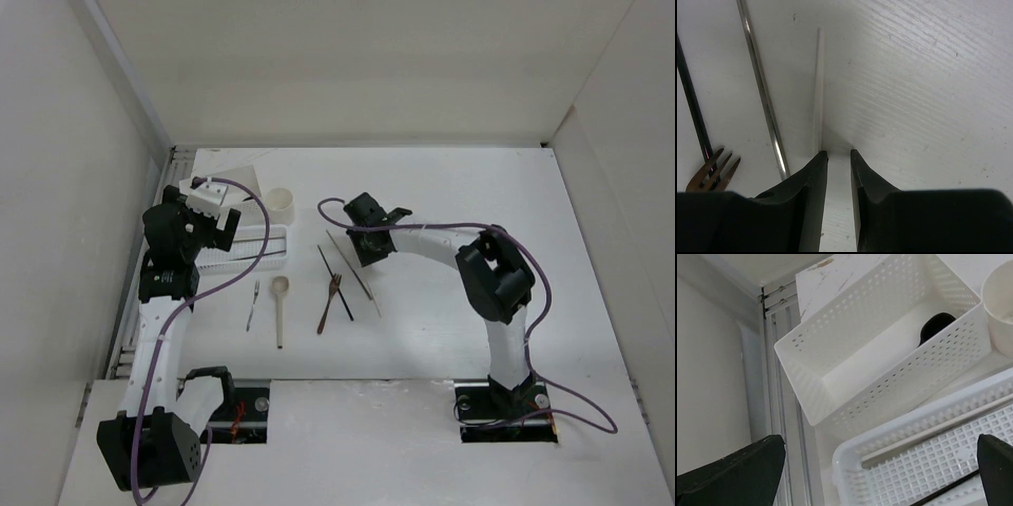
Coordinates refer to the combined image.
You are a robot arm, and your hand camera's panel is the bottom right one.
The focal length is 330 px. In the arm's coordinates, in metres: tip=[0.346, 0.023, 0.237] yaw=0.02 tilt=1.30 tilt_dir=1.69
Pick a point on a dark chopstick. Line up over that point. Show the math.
Dark chopstick: pixel (954, 485)
Where the gripper would land: (961, 497)
Gap right in the image: about -0.007 m
Gap up in the image: about 0.012 m
Image right, in the arm's axes = (cos(yaw), sin(yaw)) = (cos(0.02), sin(0.02)) = (1.000, 0.020)
Image up, in the arm's axes = (-sin(yaw), cos(yaw)) = (-0.020, 1.000)
Move = gap right * image right + gap up * image up = -0.007 * (1.000, 0.020) + 0.012 * (-0.020, 1.000) = (-0.007, 0.012) m
New position = tip + move = (0.346, 0.023) + (-0.007, 0.012) = (0.339, 0.035) m
Distance to move = sqrt((-0.007)^2 + 0.012^2) = 0.014 m
Lined up before moving (within 0.02 m)? 0.014 < 0.02, so yes
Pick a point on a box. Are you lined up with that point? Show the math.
Box: pixel (880, 376)
Where the gripper would land: (961, 497)
Gap right in the image: about -0.049 m
Gap up in the image: about 0.100 m
Image right, in the arm's axes = (cos(yaw), sin(yaw)) = (cos(0.02), sin(0.02)) = (1.000, 0.020)
Image up, in the arm's axes = (-sin(yaw), cos(yaw)) = (-0.020, 1.000)
Move = gap right * image right + gap up * image up = -0.049 * (1.000, 0.020) + 0.100 * (-0.020, 1.000) = (-0.051, 0.099) m
New position = tip + move = (0.346, 0.023) + (-0.051, 0.099) = (0.295, 0.122) m
Distance to move = sqrt((-0.051)^2 + 0.099^2) = 0.111 m
Lined up (within 0.02 m)? 0.111 >= 0.02, so no
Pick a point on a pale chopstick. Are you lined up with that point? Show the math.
Pale chopstick: pixel (955, 422)
Where the gripper would land: (961, 497)
Gap right in the image: about 0.002 m
Gap up in the image: about 0.080 m
Image right, in the arm's axes = (cos(yaw), sin(yaw)) = (cos(0.02), sin(0.02)) = (1.000, 0.020)
Image up, in the arm's axes = (-sin(yaw), cos(yaw)) = (-0.020, 1.000)
Move = gap right * image right + gap up * image up = 0.002 * (1.000, 0.020) + 0.080 * (-0.020, 1.000) = (0.000, 0.080) m
New position = tip + move = (0.346, 0.023) + (0.000, 0.080) = (0.346, 0.103) m
Distance to move = sqrt(0.000^2 + 0.080^2) = 0.080 m
Lined up (within 0.02 m)? 0.080 >= 0.02, so no
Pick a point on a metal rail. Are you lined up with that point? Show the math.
Metal rail: pixel (793, 505)
Where the gripper would land: (961, 497)
Gap right in the image: about -0.221 m
Gap up in the image: about 0.003 m
Image right, in the arm's axes = (cos(yaw), sin(yaw)) = (cos(0.02), sin(0.02)) = (1.000, 0.020)
Image up, in the arm's axes = (-sin(yaw), cos(yaw)) = (-0.020, 1.000)
Move = gap right * image right + gap up * image up = -0.221 * (1.000, 0.020) + 0.003 * (-0.020, 1.000) = (-0.221, -0.001) m
New position = tip + move = (0.346, 0.023) + (-0.221, -0.001) = (0.125, 0.022) m
Distance to move = sqrt((-0.221)^2 + (-0.001)^2) = 0.221 m
Lined up (within 0.02 m)? 0.221 >= 0.02, so no
